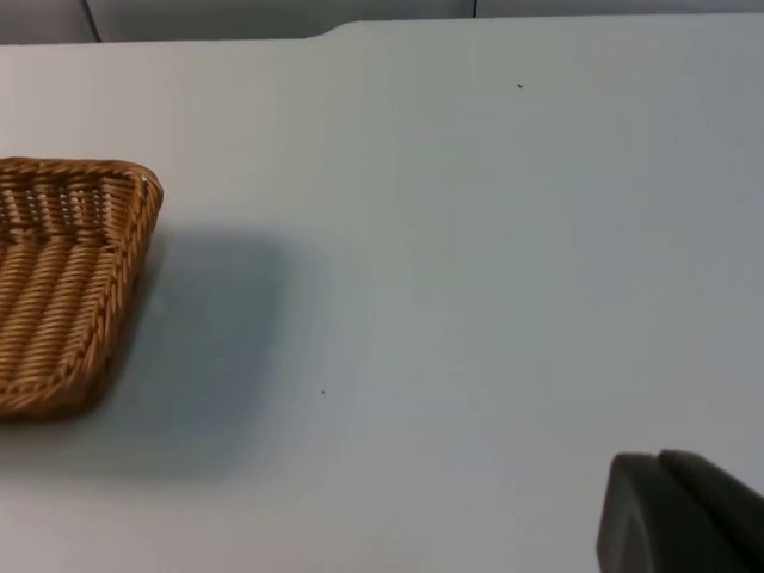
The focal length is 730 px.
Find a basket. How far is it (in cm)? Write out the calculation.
Pixel: (78, 220)
Endpoints: (81, 160), (81, 412)
Size in the image = 412 - 160 = 252 px
Real size: about 17.3 cm
Distance = focal length * real size / size in the image = 730 * 17.3 / 252 = 50.1 cm
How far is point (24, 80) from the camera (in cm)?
68.2
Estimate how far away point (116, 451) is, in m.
0.436
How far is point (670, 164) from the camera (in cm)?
58.9
